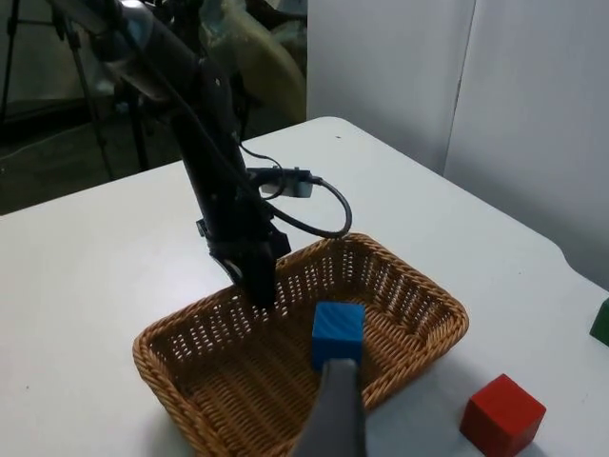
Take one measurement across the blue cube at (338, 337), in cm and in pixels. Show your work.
Real span ≈ 4.8 cm
Endpoints: (312, 335), (362, 339)
Apparent span = √((362 - 312)² + (339 - 335)²) = 50 px
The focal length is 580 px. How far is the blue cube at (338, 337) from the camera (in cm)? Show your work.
Depth = focal length × real span / apparent span = 580 × 4.8 / 50 = 55.7 cm
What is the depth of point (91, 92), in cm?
246.2
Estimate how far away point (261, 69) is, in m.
2.033
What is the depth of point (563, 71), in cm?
73.7
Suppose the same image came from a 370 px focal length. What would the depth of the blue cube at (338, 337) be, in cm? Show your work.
Depth = focal length × real span / apparent span = 370 × 4.8 / 50 = 35.5 cm
